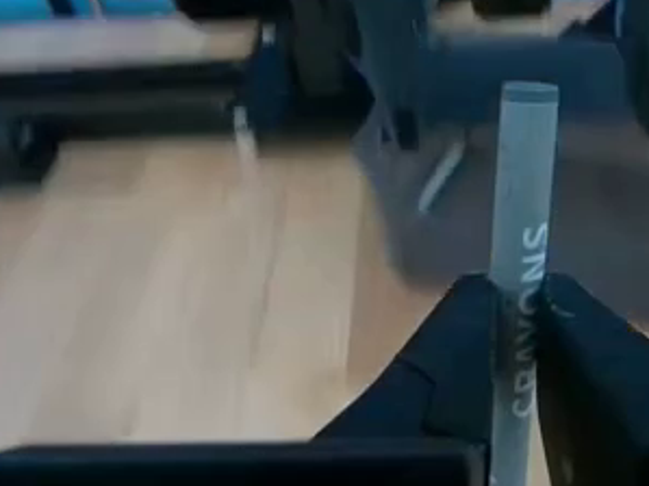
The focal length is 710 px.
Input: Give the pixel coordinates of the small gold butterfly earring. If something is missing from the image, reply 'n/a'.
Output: n/a
Input: What's the z-distance of the spot at pixel (x=522, y=328) from the camera? Report lengths in cm. Reply in plain English.
Output: The spot at pixel (x=522, y=328) lies at roughly 9.7cm from the camera.
Input: Locate the grey crayon with one point. If something is missing from the image, reply 'n/a'.
Output: (x=522, y=176)
Input: Where in the image can you see the lettered wrapper? If something is missing from the image, reply 'n/a'.
Output: (x=524, y=261)
